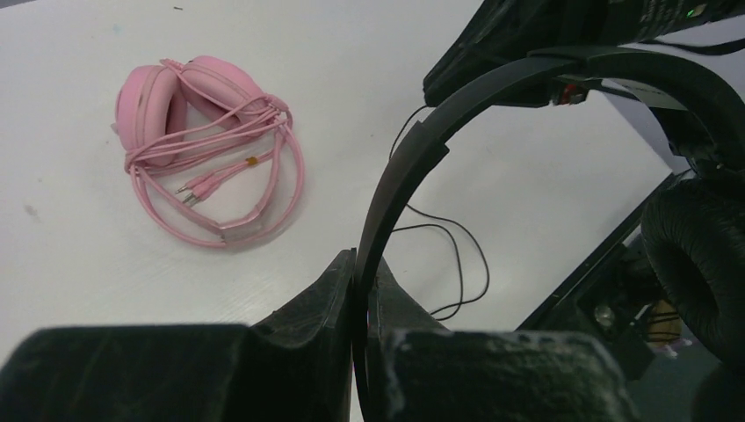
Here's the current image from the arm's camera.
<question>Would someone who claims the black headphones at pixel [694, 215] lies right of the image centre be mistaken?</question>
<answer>no</answer>
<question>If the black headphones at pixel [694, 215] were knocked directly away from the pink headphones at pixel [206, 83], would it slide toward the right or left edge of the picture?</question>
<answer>right</answer>
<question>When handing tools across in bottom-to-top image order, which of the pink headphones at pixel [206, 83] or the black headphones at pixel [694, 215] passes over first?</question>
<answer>the black headphones</answer>
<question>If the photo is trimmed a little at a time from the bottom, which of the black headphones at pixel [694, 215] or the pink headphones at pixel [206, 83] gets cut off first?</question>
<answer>the black headphones</answer>
